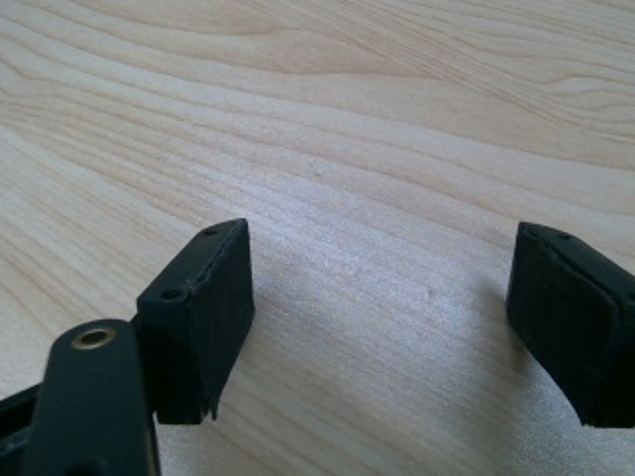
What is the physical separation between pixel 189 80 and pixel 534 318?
0.127m

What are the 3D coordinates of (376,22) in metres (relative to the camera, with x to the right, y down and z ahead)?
(0.022, -0.079, 0.157)

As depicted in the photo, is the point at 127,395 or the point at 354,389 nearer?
the point at 127,395

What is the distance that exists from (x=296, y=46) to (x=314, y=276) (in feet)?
0.291

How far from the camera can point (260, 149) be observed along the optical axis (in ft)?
0.430

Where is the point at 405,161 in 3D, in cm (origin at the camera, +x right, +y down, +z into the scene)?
(2.6, -2.3, 12.6)

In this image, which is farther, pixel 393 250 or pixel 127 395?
pixel 393 250

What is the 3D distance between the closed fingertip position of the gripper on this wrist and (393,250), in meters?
0.005

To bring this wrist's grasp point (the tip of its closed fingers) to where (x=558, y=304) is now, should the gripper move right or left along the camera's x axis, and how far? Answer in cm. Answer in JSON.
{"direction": "right", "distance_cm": 2.7}

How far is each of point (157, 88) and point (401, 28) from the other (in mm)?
88

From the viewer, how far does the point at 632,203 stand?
0.116 meters

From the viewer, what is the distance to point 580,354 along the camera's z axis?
6.9 centimetres

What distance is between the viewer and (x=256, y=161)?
12.9 cm

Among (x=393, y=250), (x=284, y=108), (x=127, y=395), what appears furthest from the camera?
(x=284, y=108)

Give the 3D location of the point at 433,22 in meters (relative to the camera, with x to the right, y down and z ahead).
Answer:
(0.043, -0.080, 0.157)

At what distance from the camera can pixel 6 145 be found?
0.136 meters

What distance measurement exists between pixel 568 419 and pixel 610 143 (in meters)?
0.085

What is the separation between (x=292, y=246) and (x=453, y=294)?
4.3 centimetres

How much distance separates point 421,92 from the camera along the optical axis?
0.140m

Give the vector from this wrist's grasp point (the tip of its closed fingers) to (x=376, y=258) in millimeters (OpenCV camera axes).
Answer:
(-1, -1, 0)

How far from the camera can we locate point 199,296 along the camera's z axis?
0.068m

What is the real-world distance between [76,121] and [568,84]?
6.31 inches

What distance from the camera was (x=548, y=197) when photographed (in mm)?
118

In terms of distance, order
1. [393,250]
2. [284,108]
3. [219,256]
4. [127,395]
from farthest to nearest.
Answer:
[284,108] → [393,250] → [219,256] → [127,395]

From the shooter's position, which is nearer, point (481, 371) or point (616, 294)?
point (616, 294)

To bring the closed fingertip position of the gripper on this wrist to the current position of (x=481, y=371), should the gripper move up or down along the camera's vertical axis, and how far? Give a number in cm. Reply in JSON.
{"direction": "down", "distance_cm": 2.4}

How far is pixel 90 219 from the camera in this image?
0.400ft
